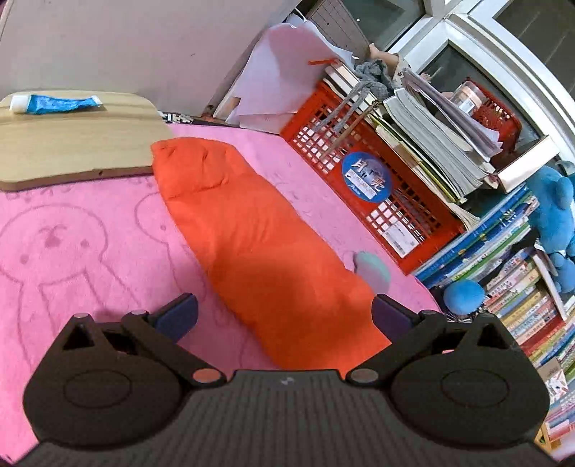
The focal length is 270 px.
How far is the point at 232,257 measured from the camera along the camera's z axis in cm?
17.0

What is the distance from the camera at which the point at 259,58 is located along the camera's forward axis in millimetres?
317

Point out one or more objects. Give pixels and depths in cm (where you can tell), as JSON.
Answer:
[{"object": "blue ball", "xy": [464, 295], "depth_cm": 38.8}, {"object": "red crate", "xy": [370, 180], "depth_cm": 45.4}, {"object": "blue tube", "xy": [54, 103]}, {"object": "wooden board", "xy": [72, 144], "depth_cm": 13.5}, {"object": "sleeve", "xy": [252, 244], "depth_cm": 18.4}]

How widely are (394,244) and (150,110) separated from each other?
1.383 ft

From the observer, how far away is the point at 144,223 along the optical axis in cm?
15.6

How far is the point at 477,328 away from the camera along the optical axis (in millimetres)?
72

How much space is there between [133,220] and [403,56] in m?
0.729

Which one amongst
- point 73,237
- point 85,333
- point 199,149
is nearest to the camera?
point 85,333

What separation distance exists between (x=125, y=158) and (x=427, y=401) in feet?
0.701

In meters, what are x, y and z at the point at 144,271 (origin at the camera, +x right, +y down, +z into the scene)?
(-0.080, 0.022, 0.135)

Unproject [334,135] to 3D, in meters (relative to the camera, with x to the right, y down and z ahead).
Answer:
(0.087, -0.176, 0.466)

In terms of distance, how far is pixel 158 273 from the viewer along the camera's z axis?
0.141 meters

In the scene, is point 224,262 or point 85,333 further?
point 224,262

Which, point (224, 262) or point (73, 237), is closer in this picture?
point (73, 237)

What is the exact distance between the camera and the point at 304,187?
0.394 m

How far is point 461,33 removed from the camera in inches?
17.91

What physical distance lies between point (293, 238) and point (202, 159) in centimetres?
9.6

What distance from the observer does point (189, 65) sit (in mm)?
257
